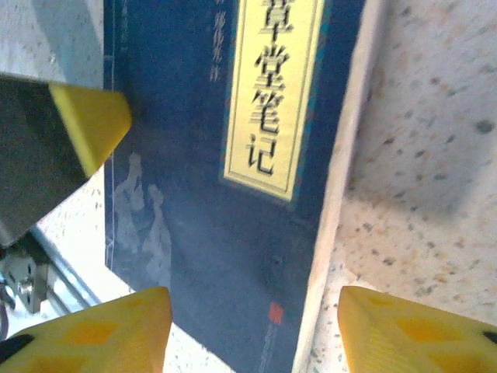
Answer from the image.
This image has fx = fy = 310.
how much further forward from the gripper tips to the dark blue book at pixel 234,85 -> ~41mm
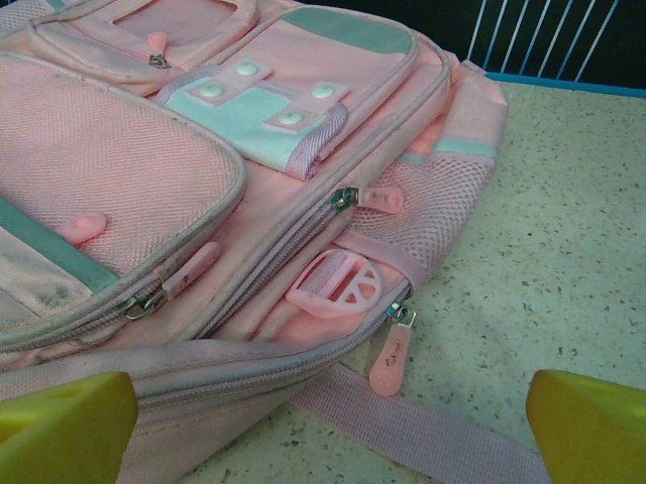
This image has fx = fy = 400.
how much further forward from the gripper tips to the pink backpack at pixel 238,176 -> ~109mm
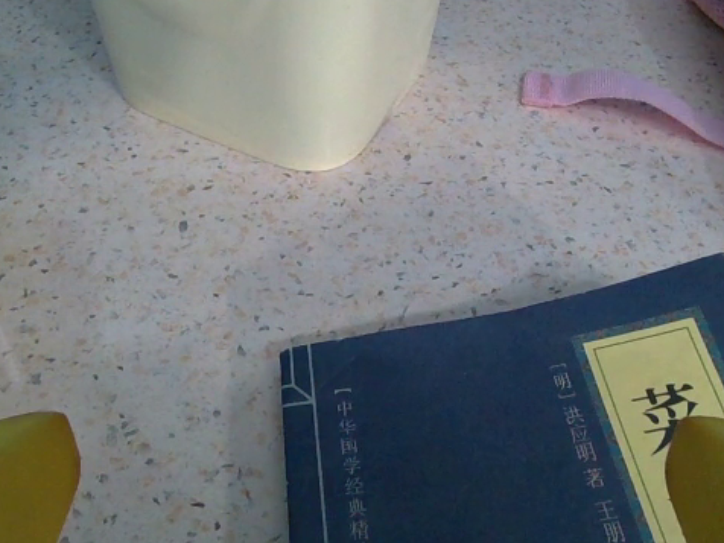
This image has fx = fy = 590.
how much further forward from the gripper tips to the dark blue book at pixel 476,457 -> ~43mm
